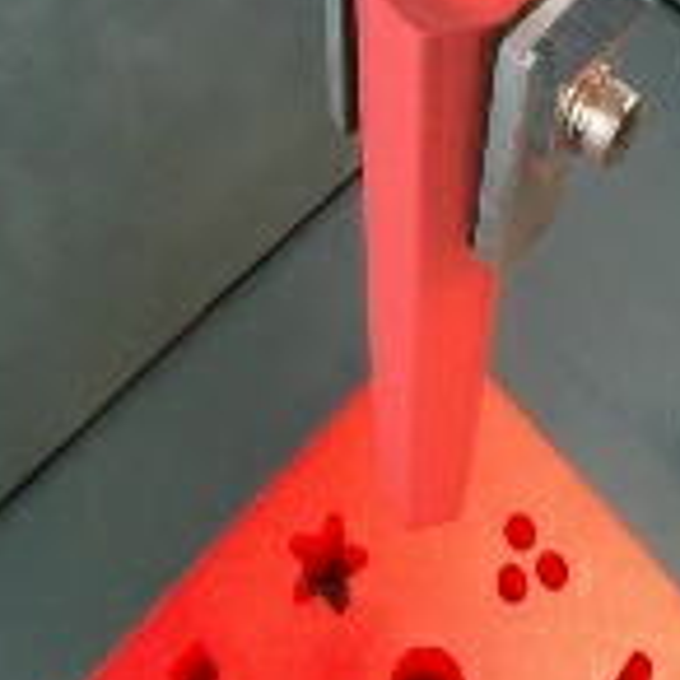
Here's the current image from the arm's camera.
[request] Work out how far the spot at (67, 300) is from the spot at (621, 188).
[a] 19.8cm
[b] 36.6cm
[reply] [b] 36.6cm
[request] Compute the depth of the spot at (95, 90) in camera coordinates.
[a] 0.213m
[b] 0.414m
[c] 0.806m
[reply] [b] 0.414m
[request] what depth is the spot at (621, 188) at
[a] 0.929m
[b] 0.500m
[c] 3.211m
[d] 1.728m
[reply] [b] 0.500m
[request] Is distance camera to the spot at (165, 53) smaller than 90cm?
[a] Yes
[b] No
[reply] [a] Yes
